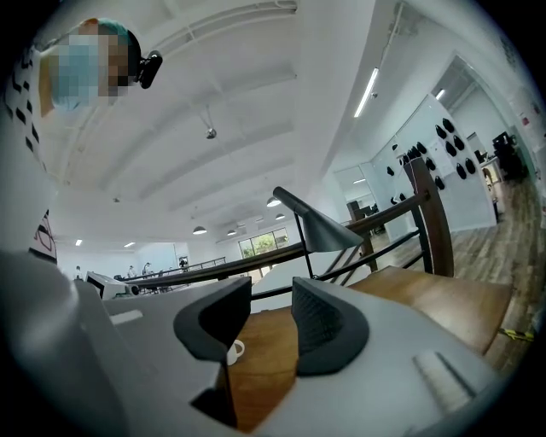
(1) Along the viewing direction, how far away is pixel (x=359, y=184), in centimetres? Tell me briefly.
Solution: The range from the camera to pixel (x=359, y=184) is 343.3 cm.
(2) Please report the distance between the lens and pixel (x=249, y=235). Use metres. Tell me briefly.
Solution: Pixel (x=249, y=235) lies at roughly 6.908 m from the camera.
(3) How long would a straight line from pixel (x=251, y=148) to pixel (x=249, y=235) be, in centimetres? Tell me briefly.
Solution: A straight line from pixel (x=251, y=148) to pixel (x=249, y=235) would be 453.2 cm long.
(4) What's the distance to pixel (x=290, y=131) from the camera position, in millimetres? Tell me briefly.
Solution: Pixel (x=290, y=131) appears at a camera distance of 3401 mm.
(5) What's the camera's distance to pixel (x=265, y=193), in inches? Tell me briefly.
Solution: The estimated depth of pixel (x=265, y=193) from the camera is 247.9 in.
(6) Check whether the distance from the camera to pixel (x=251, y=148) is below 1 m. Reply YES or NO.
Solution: NO
